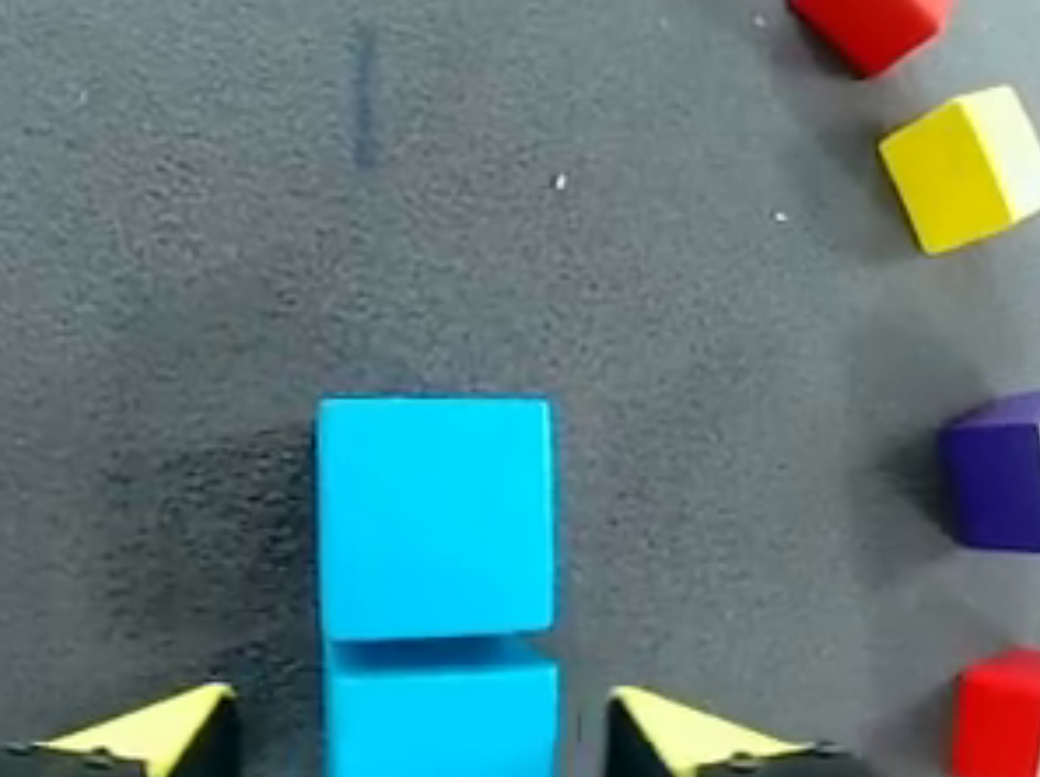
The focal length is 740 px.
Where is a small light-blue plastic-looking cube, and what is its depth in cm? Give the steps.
Position in the image: (435, 491)
Edge pixels: (437, 400), (437, 638)
Apparent size = 638 - 400 = 238 px
True size ≈ 3.0 cm
Depth = focal length × true size / apparent size = 740 × 3.0 / 238 = 9.3 cm
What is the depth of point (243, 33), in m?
0.123
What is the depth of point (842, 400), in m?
0.136
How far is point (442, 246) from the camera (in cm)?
12.5
